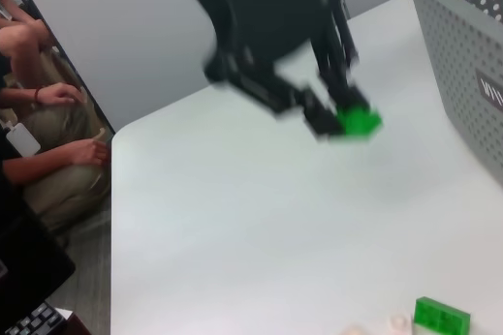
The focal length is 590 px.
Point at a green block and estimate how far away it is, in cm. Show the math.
Position in the image: (436, 317)
Opposite edges: (437, 332), (447, 306)
Size in the image = sqrt((447 - 437)^2 + (332 - 306)^2) = 28 px
Actual size: about 1.7 cm
Depth = focal length * actual size / size in the image = 590 * 1.7 / 28 = 35.8 cm
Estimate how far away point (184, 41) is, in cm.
85.7
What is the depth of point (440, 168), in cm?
47.0
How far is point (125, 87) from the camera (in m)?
0.90
